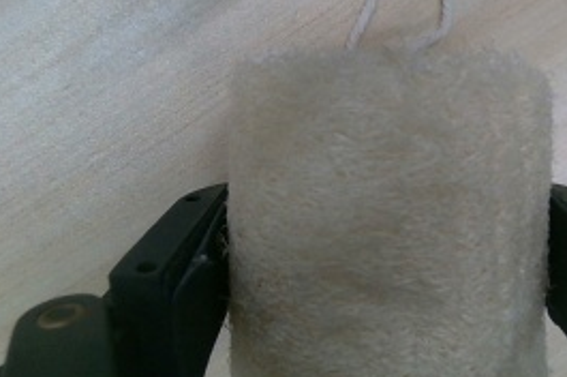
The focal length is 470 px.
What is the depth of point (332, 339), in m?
0.074
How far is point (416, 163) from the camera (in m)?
0.070
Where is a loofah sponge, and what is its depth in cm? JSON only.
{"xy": [392, 142], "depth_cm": 7.0}
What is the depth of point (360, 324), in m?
0.074
